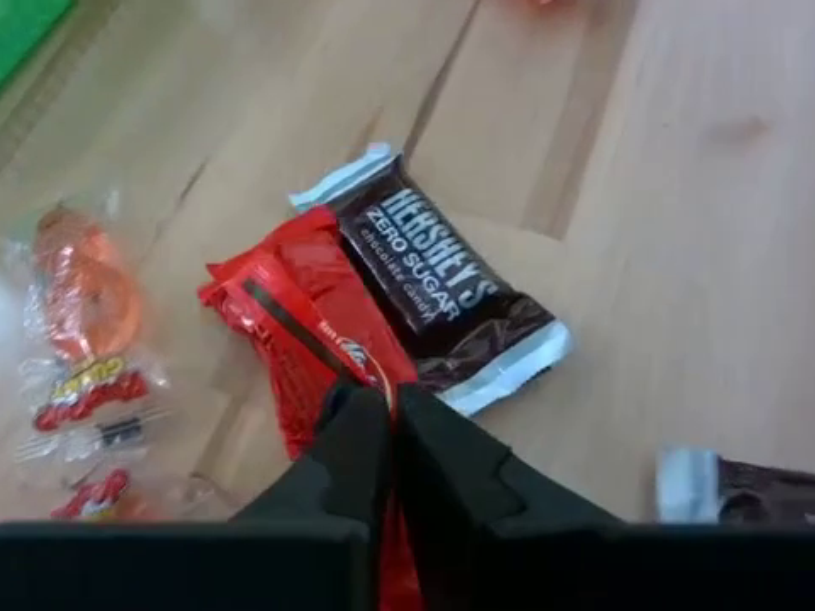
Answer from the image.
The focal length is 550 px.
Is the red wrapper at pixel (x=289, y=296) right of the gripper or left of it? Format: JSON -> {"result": "left"}
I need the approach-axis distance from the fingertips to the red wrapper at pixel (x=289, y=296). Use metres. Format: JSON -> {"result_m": 0.022}
